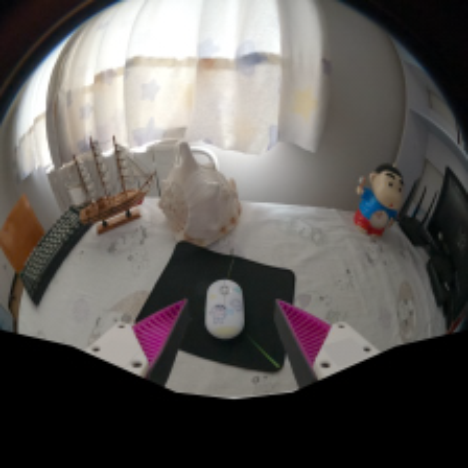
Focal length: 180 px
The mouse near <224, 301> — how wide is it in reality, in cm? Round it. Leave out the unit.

6

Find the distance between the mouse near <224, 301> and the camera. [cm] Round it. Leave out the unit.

27

